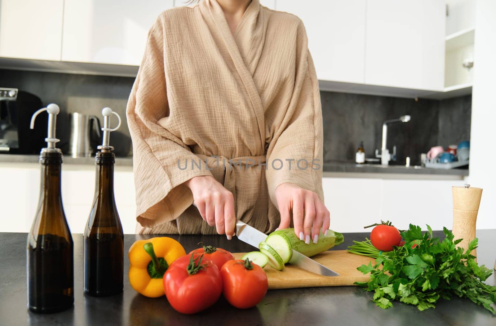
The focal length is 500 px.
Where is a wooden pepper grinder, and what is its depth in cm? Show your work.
Location: (465, 214)
Endpoints: (466, 184), (476, 260)
Span in the image = sqrt((476 - 466)^2 + (260 - 184)^2) = 77 px
True span ≈ 13.5 cm
Depth = focal length * true span / span in the image = 500 * 13.5 / 77 = 87.7 cm
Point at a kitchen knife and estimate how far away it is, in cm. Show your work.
Location: (296, 256)
Endpoints: (236, 227), (337, 276)
Span in the image = sqrt((337 - 236)^2 + (276 - 227)^2) = 112 px
True span ≈ 19.7 cm
Depth = focal length * true span / span in the image = 500 * 19.7 / 112 = 87.9 cm
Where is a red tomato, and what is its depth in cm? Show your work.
Location: (192, 283)
Endpoints: (170, 305), (214, 264)
Span in the image = sqrt((214 - 170)^2 + (305 - 264)^2) = 60 px
True span ≈ 8.2 cm
Depth = focal length * true span / span in the image = 500 * 8.2 / 60 = 68.3 cm
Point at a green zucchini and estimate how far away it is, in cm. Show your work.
Location: (301, 244)
Endpoints: (265, 241), (342, 243)
Span in the image = sqrt((342 - 265)^2 + (243 - 241)^2) = 77 px
True span ≈ 13.8 cm
Depth = focal length * true span / span in the image = 500 * 13.8 / 77 = 89.6 cm
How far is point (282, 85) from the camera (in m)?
1.216
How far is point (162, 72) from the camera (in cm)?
114.6
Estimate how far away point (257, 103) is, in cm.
116.8
